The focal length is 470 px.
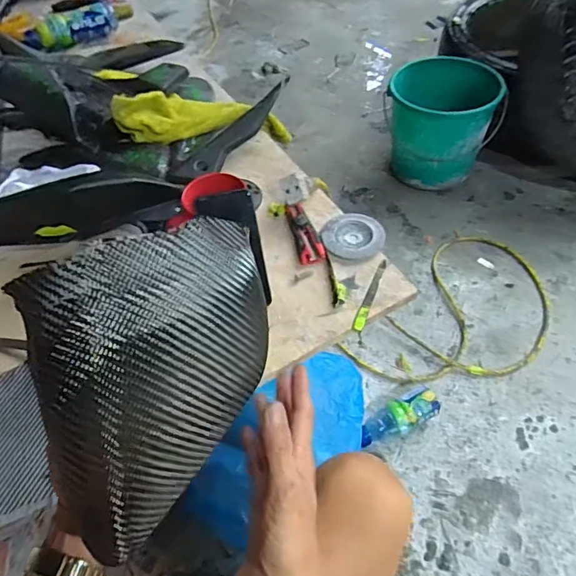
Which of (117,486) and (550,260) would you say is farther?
(550,260)

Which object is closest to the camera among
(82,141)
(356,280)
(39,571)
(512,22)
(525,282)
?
(39,571)

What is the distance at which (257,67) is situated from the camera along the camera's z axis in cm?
182.3

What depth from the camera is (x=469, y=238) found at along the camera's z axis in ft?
3.963

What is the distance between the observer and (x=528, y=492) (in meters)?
0.840

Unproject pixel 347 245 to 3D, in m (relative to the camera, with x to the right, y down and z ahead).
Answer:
(0.091, -0.064, 0.719)

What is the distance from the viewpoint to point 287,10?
2165 millimetres

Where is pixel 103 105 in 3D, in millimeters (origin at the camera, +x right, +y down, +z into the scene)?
(-319, -316, 820)

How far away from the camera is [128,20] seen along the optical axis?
117.8 centimetres

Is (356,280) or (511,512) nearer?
(356,280)

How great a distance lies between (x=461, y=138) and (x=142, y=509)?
113.1cm

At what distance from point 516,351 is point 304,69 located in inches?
50.92

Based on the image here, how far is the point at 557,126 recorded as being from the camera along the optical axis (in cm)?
111.1

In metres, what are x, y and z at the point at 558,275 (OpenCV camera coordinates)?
(0.627, -0.030, 1.096)

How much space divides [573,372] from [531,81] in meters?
0.671

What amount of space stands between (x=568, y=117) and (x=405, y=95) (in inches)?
14.86

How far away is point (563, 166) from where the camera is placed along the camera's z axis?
1.165 m

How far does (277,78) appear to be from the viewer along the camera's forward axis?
175.2 centimetres

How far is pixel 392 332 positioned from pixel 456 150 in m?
0.509

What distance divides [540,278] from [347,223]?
0.619 metres

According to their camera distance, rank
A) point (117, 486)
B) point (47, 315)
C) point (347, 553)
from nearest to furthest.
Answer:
point (47, 315) → point (117, 486) → point (347, 553)

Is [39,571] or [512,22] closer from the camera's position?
[39,571]

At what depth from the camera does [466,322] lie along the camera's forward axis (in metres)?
1.060
